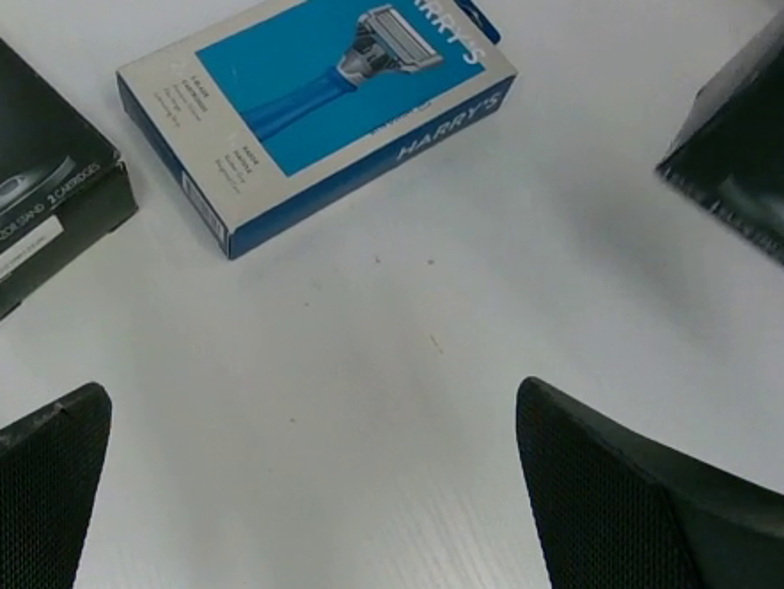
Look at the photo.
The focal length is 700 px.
Q1. Is a finger opening of 7 cm wide enough for the blue-and-white box at (274, 110)? True or false?
A1. false

Q2. which way must the blue-and-white box at (274, 110) travel sideways to end up centred in the photo?
A2. right

